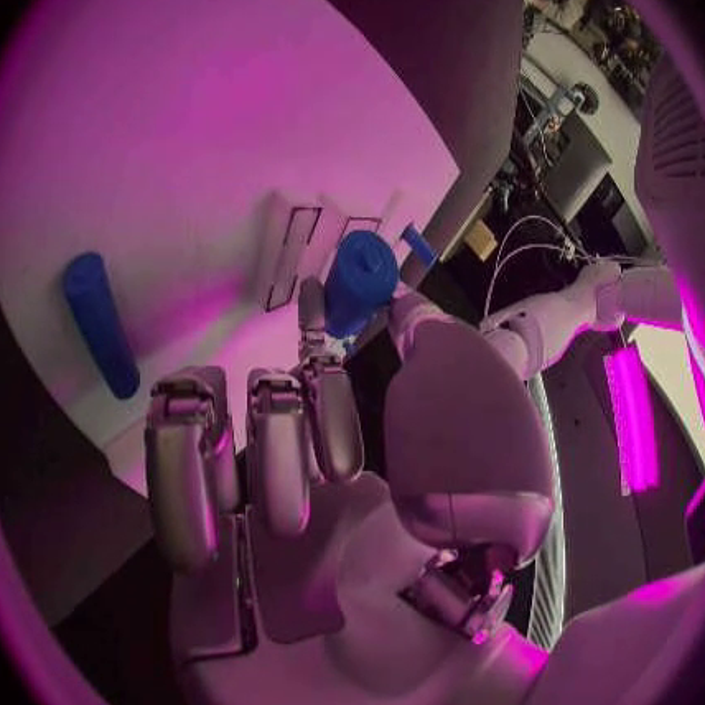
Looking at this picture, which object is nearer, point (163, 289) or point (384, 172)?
point (163, 289)

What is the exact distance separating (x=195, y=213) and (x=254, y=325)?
85 millimetres

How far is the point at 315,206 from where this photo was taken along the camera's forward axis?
0.094 meters

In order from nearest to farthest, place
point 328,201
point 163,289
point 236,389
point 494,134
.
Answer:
point 163,289 → point 328,201 → point 236,389 → point 494,134

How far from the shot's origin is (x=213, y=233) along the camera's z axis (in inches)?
2.96

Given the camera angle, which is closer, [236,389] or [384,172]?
[384,172]

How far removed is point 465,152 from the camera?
0.217 m

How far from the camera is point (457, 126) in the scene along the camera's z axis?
0.514ft

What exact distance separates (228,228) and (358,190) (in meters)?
0.087

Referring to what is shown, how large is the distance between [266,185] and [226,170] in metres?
0.020

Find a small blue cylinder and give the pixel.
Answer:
[359, 279]

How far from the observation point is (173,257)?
0.066 meters

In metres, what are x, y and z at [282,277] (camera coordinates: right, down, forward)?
(-0.039, -0.033, 0.117)

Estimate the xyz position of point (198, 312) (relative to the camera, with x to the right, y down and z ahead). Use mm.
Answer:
(-77, -16, 95)

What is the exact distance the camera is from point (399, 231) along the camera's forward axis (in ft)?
0.766

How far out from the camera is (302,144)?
7.8 cm

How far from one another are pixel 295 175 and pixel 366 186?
0.207ft

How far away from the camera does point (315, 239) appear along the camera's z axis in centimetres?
11.2
